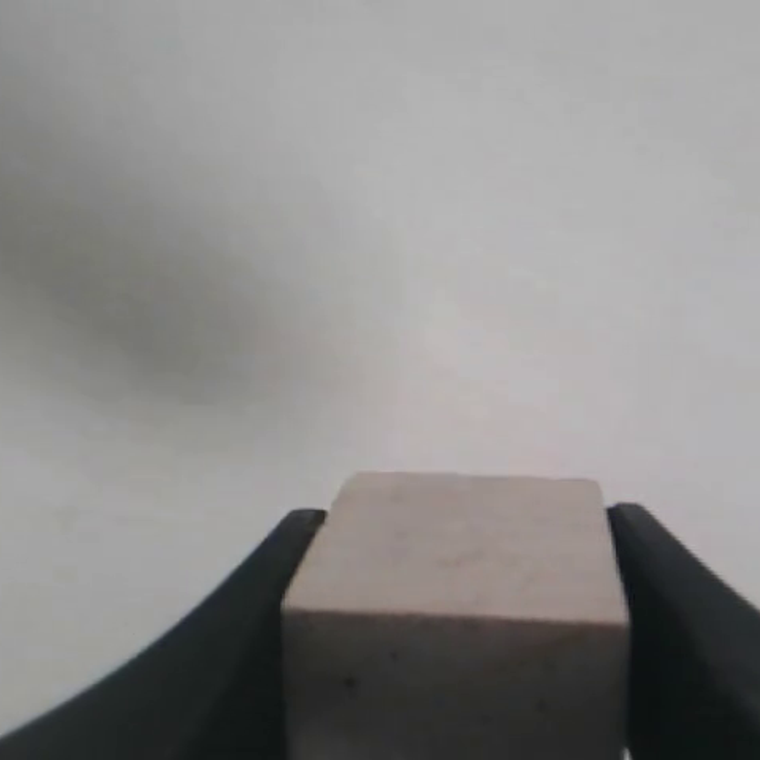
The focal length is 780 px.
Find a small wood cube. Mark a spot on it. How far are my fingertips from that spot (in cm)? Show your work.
Where the fingertips would meet: at (465, 569), depth ~ 12.0 cm
Small wood cube: at (455, 608), depth ~ 8.9 cm
Forward = object depth - fingertip depth = 8.9 - 12.0 = -3.1 cm
Right of the fingertips ~ -0.2 cm
Down from the fingertips ~ -0.4 cm
Total distance = sqrt(forward**2 + right**2 + down**2) = sqrt((-3.1)**2 + (-0.2)**2 + (-0.4)**2) = 3.1 cm
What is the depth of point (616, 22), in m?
0.146
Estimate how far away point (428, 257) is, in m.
0.162
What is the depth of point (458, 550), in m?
0.100
